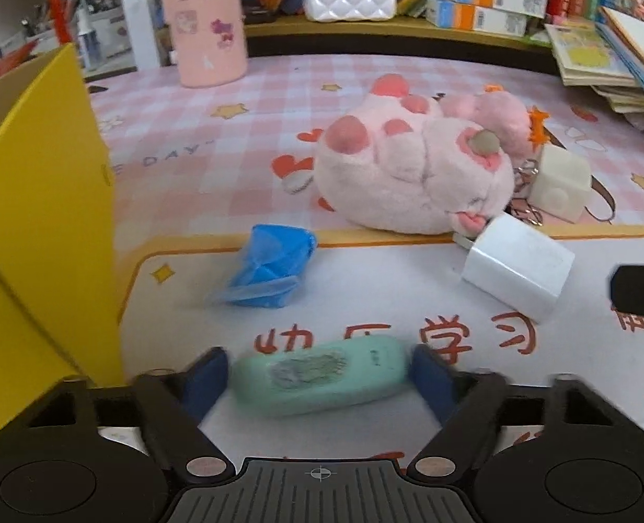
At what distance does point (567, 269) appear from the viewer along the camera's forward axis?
0.172 metres

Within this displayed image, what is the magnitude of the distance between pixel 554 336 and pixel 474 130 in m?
0.116

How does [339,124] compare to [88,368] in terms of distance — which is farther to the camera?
[339,124]

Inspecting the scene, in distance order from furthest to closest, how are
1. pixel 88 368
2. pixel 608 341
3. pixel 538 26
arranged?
pixel 538 26 > pixel 608 341 > pixel 88 368

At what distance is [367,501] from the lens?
0.171 feet

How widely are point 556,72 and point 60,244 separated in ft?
2.139

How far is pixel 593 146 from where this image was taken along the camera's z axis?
1.040ft

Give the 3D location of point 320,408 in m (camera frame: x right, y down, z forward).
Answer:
(-0.001, 0.058, 0.147)

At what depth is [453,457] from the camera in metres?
0.063

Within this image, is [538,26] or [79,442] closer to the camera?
[79,442]

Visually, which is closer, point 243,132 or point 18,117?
point 18,117

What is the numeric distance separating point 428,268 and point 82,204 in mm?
192

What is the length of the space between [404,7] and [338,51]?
0.438ft

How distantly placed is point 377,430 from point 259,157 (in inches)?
8.64

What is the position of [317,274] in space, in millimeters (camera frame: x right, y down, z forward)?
(-2, 7, 209)

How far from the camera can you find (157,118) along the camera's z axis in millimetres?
359

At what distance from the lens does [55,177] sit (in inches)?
5.57

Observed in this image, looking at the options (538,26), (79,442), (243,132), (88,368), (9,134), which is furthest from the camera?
(538,26)

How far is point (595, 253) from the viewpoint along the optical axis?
0.215 meters

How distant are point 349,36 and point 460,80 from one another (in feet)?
0.583

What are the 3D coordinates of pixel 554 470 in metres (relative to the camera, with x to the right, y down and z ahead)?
(0.041, 0.037, 0.053)

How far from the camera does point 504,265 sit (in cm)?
17.8

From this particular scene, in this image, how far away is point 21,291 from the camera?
90 mm
